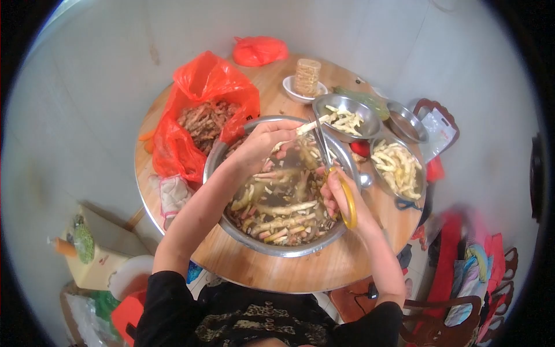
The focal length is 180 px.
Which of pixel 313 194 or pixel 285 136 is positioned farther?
pixel 313 194

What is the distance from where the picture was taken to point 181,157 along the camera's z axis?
443 millimetres

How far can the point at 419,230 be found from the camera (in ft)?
3.680

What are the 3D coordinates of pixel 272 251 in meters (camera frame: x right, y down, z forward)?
(0.001, 0.140, 0.315)

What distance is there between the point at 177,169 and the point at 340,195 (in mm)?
407

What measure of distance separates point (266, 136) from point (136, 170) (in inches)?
20.00

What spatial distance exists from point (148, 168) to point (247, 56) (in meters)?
0.755

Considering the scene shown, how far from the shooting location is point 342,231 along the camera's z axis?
34.0 centimetres

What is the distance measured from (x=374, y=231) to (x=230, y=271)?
325 millimetres

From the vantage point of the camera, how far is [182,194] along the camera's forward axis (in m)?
0.419

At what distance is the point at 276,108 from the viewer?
0.670 m

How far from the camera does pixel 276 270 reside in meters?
0.389

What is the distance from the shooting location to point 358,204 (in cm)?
27.8

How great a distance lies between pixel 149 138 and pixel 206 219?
41.4 cm

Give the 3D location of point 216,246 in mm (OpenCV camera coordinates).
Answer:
(-136, 170, 402)

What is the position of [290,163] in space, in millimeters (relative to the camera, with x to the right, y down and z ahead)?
(49, -36, 446)

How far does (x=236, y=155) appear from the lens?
0.294 meters

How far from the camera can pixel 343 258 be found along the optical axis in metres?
0.414

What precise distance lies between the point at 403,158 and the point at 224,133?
0.538 metres
